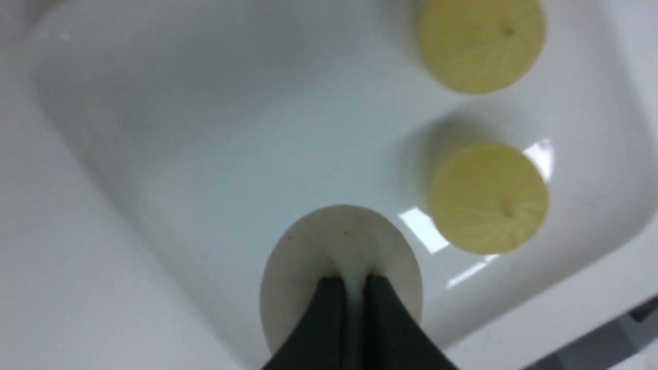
- please estimate depth for the point at [429, 300]
Options: 257 millimeters | 150 millimeters | 88 millimeters | 51 millimeters
- 257 millimeters
- Distance from camera to the point at [190, 79]: does it exceed 90 millimeters?
Options: Yes | No
- Yes
- I want to know how far the point at [566, 34] is from the camera.
Options: 148 millimeters | 229 millimeters
- 229 millimeters
- Tell me the distance from the camera to the point at [192, 313].
Options: 130 millimeters | 806 millimeters | 239 millimeters | 439 millimeters
- 239 millimeters
- Which lies at a shorter distance from the camera: the point at [214, 93] or the point at [548, 217]?
Options: the point at [214, 93] | the point at [548, 217]
- the point at [214, 93]
- Camera-to-point at [80, 240] range?
Options: 126 millimeters | 220 millimeters | 382 millimeters
- 220 millimeters
